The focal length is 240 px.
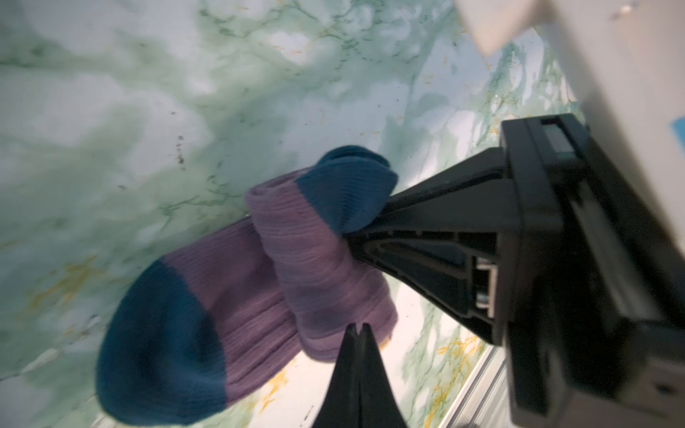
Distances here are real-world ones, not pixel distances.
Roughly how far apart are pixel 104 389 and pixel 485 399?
30.8cm

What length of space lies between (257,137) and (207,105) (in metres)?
0.026

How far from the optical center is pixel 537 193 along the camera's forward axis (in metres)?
0.070

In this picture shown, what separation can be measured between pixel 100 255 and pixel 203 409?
7.6cm

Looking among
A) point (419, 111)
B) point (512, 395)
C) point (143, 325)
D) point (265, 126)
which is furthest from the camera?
point (419, 111)

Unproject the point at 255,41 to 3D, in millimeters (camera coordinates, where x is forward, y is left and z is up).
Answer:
(126, 54, 77)

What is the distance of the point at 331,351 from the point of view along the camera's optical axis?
104mm

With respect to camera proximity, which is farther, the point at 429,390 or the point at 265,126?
the point at 429,390

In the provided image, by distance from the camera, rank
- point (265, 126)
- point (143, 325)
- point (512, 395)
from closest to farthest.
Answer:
point (512, 395) → point (143, 325) → point (265, 126)

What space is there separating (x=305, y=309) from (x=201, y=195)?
0.072 meters

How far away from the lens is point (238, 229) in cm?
11.8

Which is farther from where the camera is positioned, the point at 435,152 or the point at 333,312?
the point at 435,152

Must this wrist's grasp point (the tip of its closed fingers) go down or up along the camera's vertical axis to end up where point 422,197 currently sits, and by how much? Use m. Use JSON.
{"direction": "up", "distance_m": 0.051}

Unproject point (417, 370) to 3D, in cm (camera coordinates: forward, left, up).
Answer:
(19.9, -5.0, -13.4)

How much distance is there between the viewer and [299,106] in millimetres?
139

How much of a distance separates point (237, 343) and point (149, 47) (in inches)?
5.13

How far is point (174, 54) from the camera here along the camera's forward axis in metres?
0.109

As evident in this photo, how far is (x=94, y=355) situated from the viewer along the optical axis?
9.9 cm

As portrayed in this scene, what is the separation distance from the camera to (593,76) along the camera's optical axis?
0.157 feet

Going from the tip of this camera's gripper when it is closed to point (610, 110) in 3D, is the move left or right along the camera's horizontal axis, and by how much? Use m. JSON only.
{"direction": "right", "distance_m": 0.052}

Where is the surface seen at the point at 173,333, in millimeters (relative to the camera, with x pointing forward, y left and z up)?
(100, 77, -53)

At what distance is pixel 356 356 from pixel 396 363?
0.138 metres

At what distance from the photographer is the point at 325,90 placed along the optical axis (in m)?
0.147

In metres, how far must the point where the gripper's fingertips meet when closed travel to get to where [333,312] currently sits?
0.014

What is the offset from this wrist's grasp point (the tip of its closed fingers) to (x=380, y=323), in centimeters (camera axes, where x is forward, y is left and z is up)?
(1.9, -1.2, -0.5)

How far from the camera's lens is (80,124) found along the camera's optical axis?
0.095m
